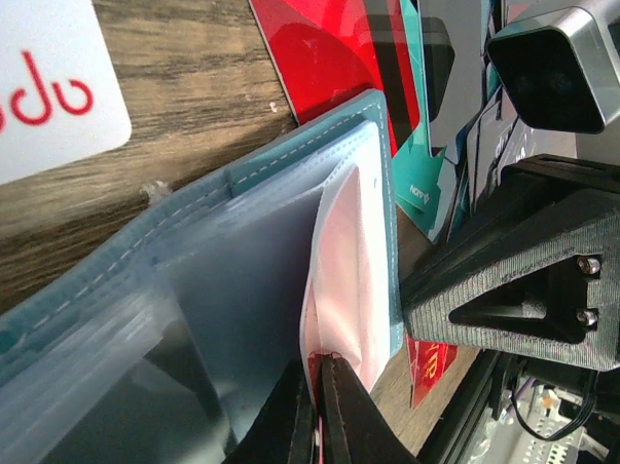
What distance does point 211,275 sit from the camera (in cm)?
7.8

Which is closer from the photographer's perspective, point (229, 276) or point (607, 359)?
point (229, 276)

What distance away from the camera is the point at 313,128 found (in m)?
0.10

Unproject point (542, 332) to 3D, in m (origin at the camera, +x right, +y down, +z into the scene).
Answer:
(0.087, 0.038, 0.148)

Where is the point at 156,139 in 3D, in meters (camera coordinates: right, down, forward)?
(-0.026, -0.016, 0.068)

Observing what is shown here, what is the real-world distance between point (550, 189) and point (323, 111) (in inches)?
4.27

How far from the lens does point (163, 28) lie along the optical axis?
65mm

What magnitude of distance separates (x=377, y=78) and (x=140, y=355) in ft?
0.31

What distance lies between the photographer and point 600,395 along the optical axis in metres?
0.38

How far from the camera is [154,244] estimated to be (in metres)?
0.07

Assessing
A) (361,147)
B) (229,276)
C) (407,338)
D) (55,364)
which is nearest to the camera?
(55,364)

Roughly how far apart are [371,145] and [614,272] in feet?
0.31

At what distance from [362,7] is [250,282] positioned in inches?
2.99

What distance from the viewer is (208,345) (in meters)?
0.08

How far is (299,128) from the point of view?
94 mm

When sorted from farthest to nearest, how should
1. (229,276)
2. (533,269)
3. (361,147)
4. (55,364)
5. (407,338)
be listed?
1. (407,338)
2. (533,269)
3. (361,147)
4. (229,276)
5. (55,364)

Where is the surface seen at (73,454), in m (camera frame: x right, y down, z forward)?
(-0.037, 0.035, 0.063)

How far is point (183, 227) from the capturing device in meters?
0.07

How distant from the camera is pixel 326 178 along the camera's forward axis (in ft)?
0.32

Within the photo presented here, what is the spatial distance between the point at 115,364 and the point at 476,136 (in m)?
0.18

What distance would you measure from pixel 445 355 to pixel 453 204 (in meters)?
0.09

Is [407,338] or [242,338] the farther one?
[407,338]
